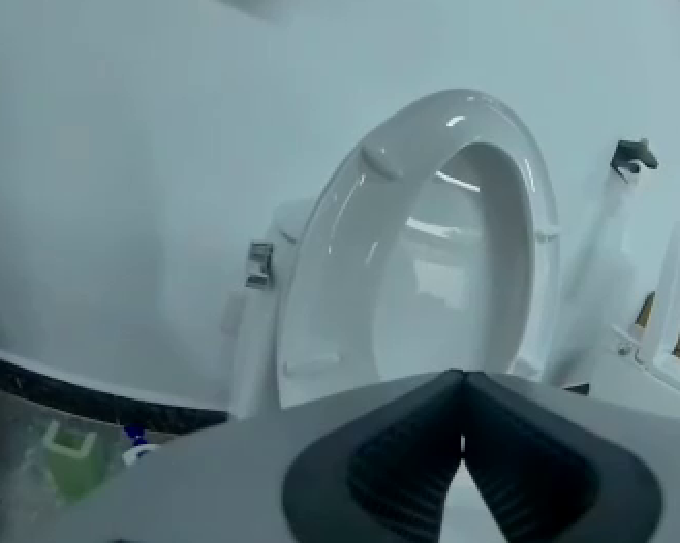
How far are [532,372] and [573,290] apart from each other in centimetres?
73.5

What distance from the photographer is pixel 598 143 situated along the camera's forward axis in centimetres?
64.9

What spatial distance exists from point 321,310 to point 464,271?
19.9cm

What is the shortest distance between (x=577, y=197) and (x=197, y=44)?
38.77 inches

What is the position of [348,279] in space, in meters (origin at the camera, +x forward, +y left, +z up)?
(0.275, -0.007, -0.007)

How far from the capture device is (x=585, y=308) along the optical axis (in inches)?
36.91

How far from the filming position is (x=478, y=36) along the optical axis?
1.577 feet

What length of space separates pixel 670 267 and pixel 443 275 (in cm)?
94.7

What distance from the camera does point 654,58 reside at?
0.546 meters

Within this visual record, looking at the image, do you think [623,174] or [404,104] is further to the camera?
[623,174]

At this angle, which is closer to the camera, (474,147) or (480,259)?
(474,147)

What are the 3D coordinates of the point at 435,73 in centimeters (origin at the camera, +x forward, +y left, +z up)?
(50.5, -16.0, 38.1)

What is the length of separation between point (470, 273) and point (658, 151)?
1.167 meters

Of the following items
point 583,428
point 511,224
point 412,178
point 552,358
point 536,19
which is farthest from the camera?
point 552,358

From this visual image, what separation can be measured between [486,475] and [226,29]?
606 mm

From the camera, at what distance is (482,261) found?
37.6 centimetres

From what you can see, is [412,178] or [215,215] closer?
[412,178]

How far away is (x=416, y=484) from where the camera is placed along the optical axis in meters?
0.081

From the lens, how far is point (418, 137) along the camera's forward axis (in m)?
0.273

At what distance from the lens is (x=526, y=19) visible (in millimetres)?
471

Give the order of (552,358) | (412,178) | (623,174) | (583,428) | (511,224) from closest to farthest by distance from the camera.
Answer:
(583,428), (412,178), (511,224), (623,174), (552,358)

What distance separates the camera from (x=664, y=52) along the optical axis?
1.773 feet

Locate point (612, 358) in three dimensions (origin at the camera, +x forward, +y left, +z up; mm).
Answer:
(769, -867, -334)
